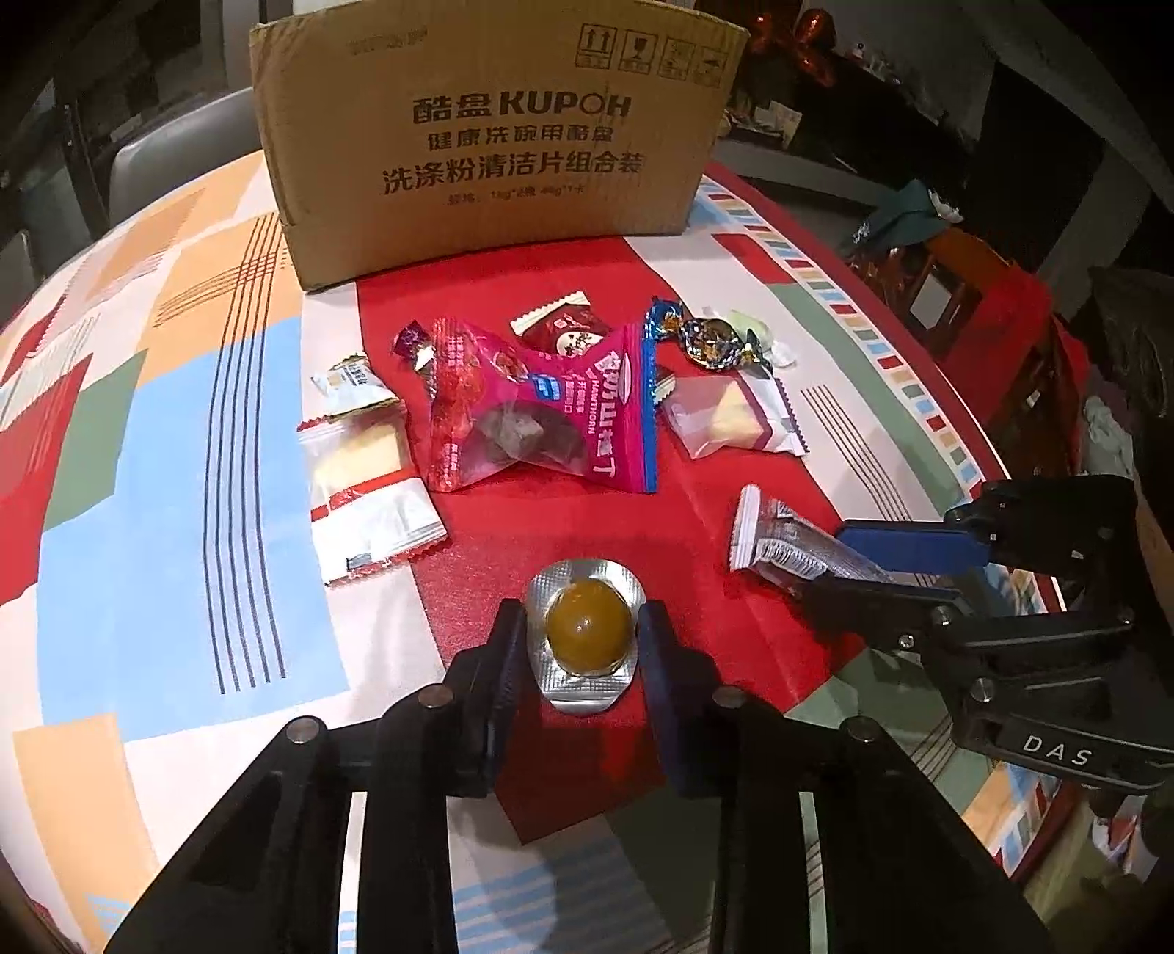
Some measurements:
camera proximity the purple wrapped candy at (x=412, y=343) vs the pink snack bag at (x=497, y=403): the pink snack bag
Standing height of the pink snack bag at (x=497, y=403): 3.7 cm
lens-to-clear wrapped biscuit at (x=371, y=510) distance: 13.3 cm
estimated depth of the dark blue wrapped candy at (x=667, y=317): 19.2 cm
